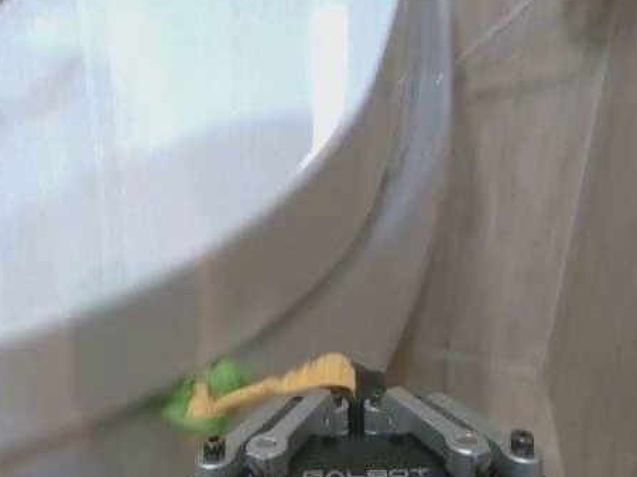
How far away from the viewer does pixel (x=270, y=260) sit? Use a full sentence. The camera depth at pixel (x=270, y=260) is 23.3 centimeters.
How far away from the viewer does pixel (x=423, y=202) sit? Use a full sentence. The camera depth at pixel (x=423, y=202) is 48.9 centimeters.
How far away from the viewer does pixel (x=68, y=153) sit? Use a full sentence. The camera depth at pixel (x=68, y=153) is 26.9 centimeters.
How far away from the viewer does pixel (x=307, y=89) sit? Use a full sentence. The camera depth at pixel (x=307, y=89) is 29.5 centimeters.
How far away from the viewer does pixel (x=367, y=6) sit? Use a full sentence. The camera depth at pixel (x=367, y=6) is 35.9 centimeters.
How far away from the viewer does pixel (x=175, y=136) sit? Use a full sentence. The camera depth at pixel (x=175, y=136) is 27.2 centimeters.
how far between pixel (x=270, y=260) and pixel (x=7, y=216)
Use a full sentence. A straight line from pixel (x=270, y=260) to pixel (x=7, y=216) would be 13.0 centimeters long.
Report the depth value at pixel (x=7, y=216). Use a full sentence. Along the camera's viewing axis, pixel (x=7, y=216) is 22.9 centimeters out.
